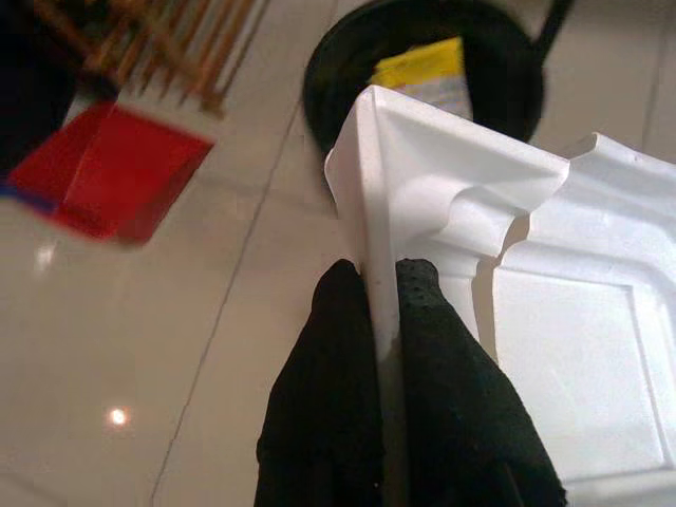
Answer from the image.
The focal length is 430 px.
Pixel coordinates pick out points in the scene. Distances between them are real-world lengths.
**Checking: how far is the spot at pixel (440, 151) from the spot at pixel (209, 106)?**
74.5 cm

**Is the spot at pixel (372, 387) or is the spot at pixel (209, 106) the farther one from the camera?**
The spot at pixel (209, 106) is farther.

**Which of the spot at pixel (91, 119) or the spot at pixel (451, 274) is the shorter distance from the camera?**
the spot at pixel (451, 274)

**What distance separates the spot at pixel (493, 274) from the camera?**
Roughly 14.6 cm from the viewpoint.

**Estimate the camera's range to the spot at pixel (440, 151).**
9.9 cm, roughly.

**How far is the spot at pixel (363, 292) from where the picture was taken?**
Estimated at 7.6 cm.

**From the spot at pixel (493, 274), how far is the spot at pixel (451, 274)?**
My estimate is 2.1 cm.

